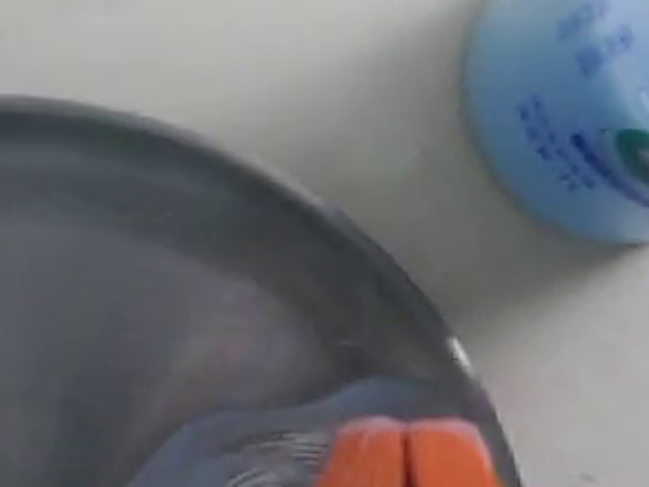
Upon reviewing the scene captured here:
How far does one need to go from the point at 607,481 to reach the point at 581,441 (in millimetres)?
13

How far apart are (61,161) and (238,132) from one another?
0.146ft

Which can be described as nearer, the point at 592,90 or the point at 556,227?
the point at 592,90

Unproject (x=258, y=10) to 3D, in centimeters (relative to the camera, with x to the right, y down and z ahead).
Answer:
(-1.7, -6.0, 28.4)

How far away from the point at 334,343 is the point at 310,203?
37 millimetres

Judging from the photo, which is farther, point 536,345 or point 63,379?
point 536,345

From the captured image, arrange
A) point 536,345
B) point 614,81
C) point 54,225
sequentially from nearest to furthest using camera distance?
point 614,81, point 54,225, point 536,345

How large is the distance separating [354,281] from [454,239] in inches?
1.27

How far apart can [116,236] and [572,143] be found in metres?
0.11

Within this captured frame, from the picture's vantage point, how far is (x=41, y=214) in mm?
267

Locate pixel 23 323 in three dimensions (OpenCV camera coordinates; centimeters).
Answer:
(-7.1, 1.9, 26.8)

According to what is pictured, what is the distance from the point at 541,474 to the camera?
28.8 centimetres

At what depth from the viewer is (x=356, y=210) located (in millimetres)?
284

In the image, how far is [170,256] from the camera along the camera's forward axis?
0.896 feet

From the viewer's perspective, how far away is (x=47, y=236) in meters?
0.27

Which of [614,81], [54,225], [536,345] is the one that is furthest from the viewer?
[536,345]

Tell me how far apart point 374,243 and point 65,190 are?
7.5 cm

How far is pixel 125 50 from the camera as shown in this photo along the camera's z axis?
10.93 inches

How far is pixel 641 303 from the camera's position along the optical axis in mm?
296

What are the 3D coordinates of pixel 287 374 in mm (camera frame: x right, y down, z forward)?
(-9, 33, 277)

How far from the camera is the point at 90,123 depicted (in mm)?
261

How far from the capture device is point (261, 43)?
0.930 feet
